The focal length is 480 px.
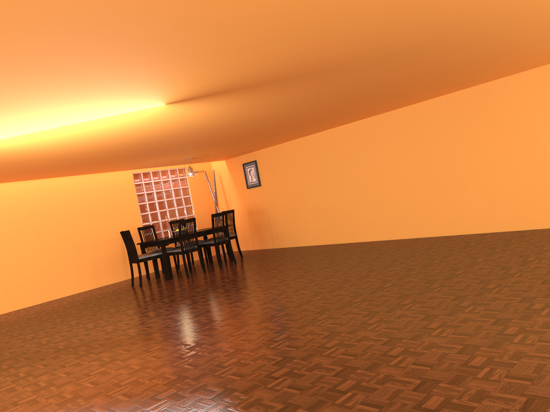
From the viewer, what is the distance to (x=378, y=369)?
7.32ft

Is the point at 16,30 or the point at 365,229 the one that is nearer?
the point at 16,30

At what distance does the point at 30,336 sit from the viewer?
455 centimetres

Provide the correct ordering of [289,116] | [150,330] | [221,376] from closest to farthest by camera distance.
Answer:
[221,376] → [150,330] → [289,116]

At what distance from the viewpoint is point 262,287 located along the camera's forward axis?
4.85 meters

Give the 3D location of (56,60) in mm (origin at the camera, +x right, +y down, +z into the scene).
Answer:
(-1040, -690, 2263)

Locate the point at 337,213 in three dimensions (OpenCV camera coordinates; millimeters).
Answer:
(935, 117, 7176)

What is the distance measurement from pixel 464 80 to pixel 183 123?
2.92 metres

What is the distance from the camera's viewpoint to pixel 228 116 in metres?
4.52

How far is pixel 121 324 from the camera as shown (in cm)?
434

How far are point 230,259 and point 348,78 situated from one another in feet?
14.1

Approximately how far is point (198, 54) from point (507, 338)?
7.01 feet

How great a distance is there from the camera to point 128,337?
378cm

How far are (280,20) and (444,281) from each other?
241cm

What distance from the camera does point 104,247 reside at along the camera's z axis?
7515 mm

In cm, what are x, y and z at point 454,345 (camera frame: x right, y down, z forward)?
(89, 69, 236)

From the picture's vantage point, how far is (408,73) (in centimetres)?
409

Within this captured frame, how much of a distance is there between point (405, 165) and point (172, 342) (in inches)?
160

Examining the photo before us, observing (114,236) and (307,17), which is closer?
(307,17)

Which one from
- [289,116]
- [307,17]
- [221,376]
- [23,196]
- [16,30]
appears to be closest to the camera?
[16,30]

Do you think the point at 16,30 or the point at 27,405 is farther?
the point at 27,405

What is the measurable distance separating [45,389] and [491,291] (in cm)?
288

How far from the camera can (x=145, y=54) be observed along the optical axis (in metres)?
2.40
